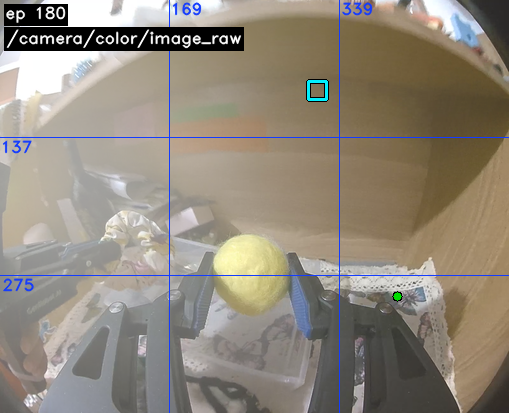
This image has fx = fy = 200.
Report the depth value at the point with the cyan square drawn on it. Close to 0.258 metres.
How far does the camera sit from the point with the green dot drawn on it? Maybe 0.231 metres.
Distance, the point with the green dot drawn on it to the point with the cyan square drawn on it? ~0.361 metres
